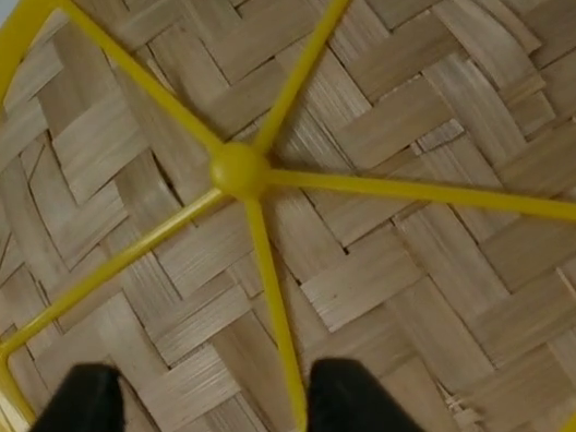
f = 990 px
From where the picture was taken, the lid located at [419, 127] is about 10.7 in away.
The distance between the camera and point [179, 230] comes out to 11.2 in.
The actual distance between the lid located at [419, 127] and point [544, 306] is close to 2.2 in.
The distance from the camera to point [253, 346] is 10.9 in.
Measured in 3D, the distance from point [16, 397] to point [179, 230] is 3.1 in.
Along the camera's viewing axis, point [16, 397] is 12.0 in out.
Point [565, 178] has a depth from the camera of 10.6 in.
